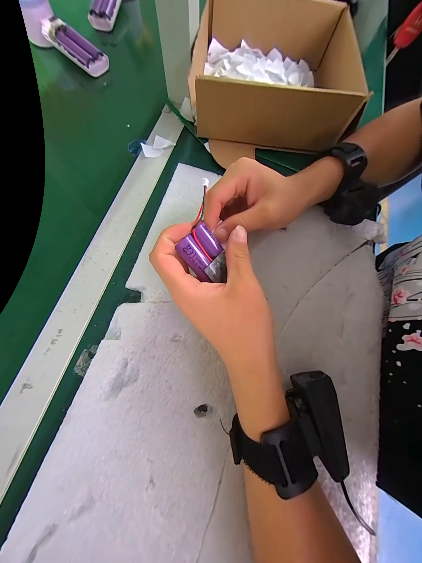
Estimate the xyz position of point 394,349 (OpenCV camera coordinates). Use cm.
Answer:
(18.4, 6.9, 19.3)

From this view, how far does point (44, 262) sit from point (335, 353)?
3.084ft

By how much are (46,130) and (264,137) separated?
64.1 centimetres

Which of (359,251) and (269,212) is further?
(359,251)

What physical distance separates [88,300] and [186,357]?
4.92 inches

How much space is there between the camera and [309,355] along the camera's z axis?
199 millimetres

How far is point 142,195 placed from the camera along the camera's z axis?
0.837 feet

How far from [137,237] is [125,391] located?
6.59 inches

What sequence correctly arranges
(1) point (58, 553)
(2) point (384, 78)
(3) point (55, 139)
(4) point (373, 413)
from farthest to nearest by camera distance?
(3) point (55, 139) > (2) point (384, 78) > (4) point (373, 413) > (1) point (58, 553)

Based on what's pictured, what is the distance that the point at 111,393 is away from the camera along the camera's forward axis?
0.591 feet

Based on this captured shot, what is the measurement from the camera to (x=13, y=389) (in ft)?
0.601

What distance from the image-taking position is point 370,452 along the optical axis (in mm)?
177

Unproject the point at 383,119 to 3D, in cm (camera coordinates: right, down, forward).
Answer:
(21.7, -20.3, 24.2)

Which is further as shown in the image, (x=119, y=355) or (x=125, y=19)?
(x=125, y=19)

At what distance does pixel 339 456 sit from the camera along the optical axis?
15.0cm

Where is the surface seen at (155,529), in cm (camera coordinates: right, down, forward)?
(-4.4, 19.8, 15.3)

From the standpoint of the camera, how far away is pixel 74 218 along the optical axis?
725 mm

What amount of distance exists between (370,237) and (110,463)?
367mm

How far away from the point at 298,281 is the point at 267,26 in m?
0.427

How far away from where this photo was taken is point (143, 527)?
0.501ft

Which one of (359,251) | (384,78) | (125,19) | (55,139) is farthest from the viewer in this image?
(55,139)

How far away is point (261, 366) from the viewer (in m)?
0.138

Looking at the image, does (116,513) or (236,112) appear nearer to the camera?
(116,513)
